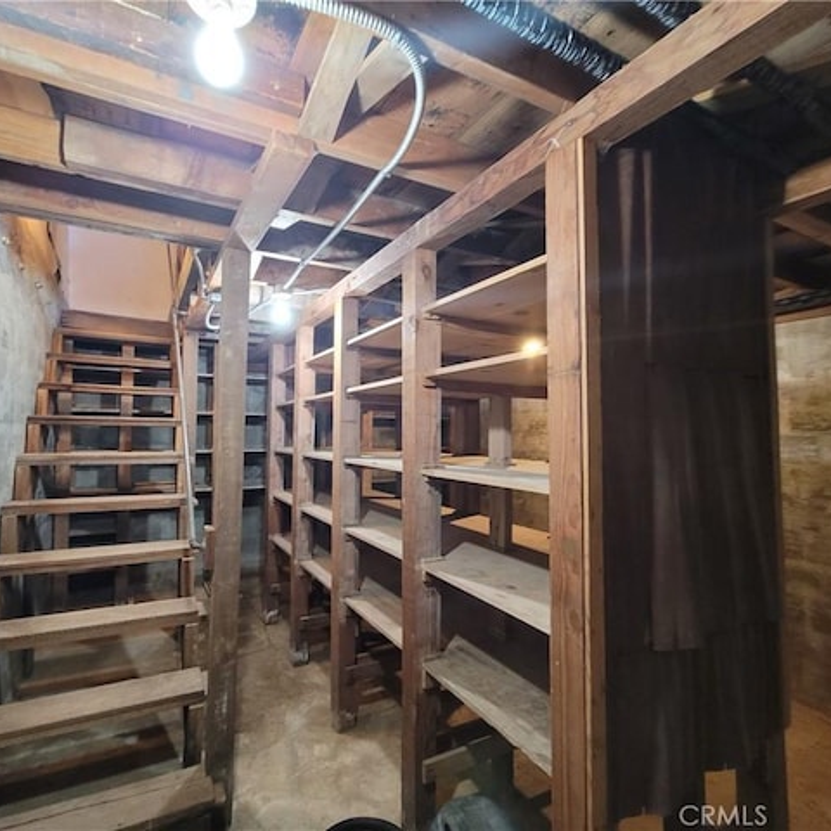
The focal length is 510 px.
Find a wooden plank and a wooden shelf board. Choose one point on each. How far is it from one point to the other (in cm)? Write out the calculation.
Wooden plank: pixel (225, 523), depth ≈ 174.9 cm
Wooden shelf board: pixel (497, 698), depth ≈ 144.9 cm
Gap across the image ≈ 94.7 cm
Depth gap = 174.9 - 144.9 = 30.0 cm
Distance = √(gap across the image² + depth gap²) = √(94.7² + 30.0²) = 99.3 cm
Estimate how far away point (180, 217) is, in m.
1.817
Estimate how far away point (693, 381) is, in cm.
119.8
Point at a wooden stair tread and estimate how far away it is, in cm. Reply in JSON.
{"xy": [61, 712], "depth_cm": 164.2}
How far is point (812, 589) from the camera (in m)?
2.321
